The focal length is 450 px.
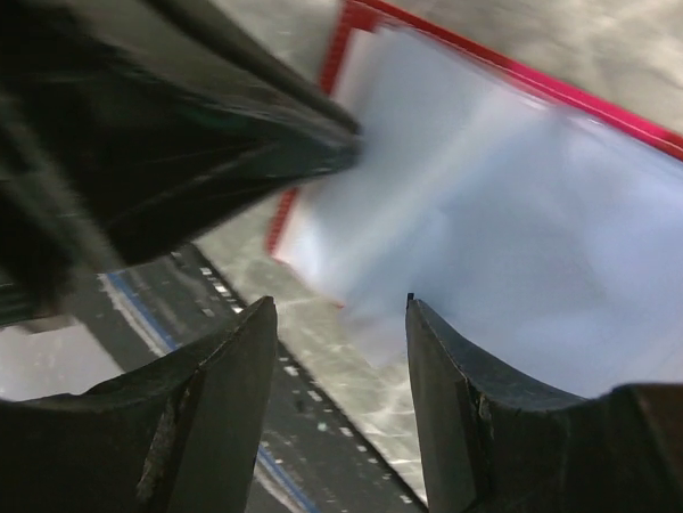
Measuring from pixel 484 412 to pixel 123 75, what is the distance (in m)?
0.083

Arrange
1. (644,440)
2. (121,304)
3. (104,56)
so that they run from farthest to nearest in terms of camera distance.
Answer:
(121,304), (104,56), (644,440)

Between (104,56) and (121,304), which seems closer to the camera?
(104,56)

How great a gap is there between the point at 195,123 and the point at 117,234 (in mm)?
33

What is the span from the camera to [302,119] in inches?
4.68

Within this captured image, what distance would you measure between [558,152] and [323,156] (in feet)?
0.225

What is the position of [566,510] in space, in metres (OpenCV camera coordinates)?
(0.022, 0.025, 0.043)

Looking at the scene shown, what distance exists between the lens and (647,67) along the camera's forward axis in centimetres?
11.2

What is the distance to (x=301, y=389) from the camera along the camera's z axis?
216 mm

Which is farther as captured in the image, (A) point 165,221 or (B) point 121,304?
(B) point 121,304

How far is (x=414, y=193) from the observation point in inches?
5.98

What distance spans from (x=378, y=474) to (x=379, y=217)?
0.127 meters

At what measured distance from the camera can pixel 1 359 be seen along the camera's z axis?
0.374 m

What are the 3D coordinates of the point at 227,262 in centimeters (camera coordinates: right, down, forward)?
(-5.4, 0.3, 21.2)

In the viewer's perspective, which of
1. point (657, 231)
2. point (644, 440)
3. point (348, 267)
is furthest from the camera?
point (348, 267)

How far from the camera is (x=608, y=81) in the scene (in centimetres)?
11.7

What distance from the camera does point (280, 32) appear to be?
159mm

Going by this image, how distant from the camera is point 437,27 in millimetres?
133

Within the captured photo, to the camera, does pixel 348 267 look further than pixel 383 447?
No

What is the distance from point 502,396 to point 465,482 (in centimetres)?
1.5

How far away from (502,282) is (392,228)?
43 millimetres

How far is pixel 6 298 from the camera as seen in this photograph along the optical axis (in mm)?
99

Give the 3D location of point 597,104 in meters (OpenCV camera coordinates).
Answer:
(0.070, -0.042, 0.120)
